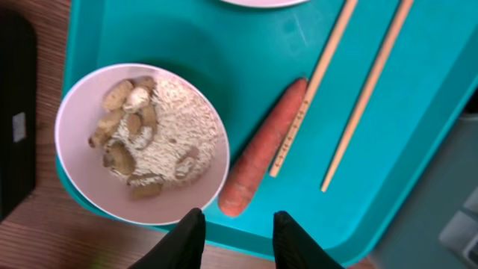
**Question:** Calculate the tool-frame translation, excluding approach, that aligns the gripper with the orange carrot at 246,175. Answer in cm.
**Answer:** Move 0.6 centimetres to the right and 4.3 centimetres down.

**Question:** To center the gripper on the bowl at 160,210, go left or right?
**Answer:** The answer is left.

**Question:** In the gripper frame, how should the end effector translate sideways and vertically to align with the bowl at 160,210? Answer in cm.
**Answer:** To line the gripper up with the bowl at 160,210 in its own frame, it should move 6.3 centimetres to the left and 6.7 centimetres down.

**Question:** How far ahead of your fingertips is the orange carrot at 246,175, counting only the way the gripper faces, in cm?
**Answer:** The orange carrot at 246,175 is 9.1 centimetres ahead.

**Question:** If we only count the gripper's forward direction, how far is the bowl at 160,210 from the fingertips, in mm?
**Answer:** 76 millimetres from the fingertips.

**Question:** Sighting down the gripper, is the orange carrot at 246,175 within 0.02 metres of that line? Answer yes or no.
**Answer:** no

